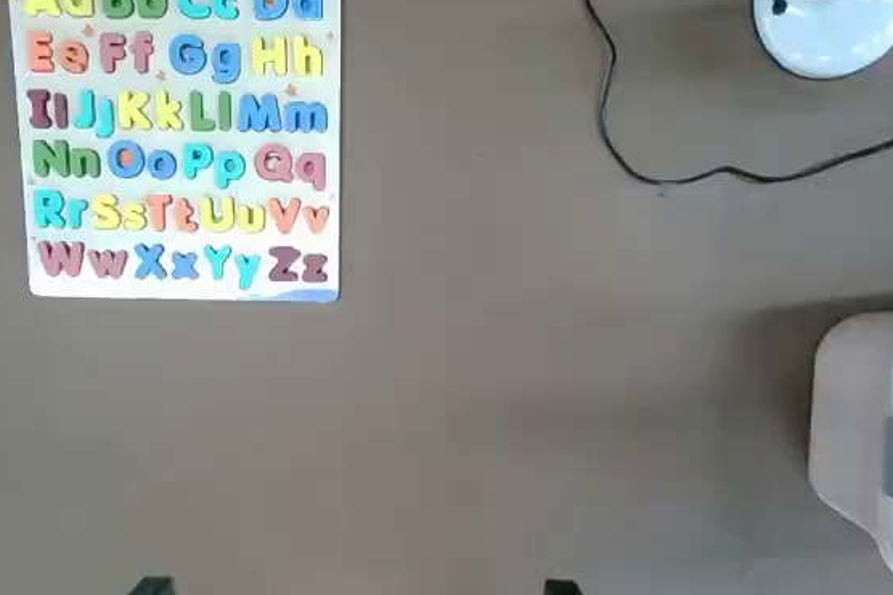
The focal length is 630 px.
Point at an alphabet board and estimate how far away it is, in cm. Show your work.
Location: (182, 145)
Edges: (20, 147), (339, 147)
Size in pixels = 339 - 20 = 319 px
Physical size ≈ 30.1 cm
Distance = focal length * physical size / size in pixels = 630 * 30.1 / 319 = 59.4 cm
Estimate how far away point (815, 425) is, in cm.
59.1
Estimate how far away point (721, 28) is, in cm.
55.1
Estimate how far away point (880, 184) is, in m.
0.572
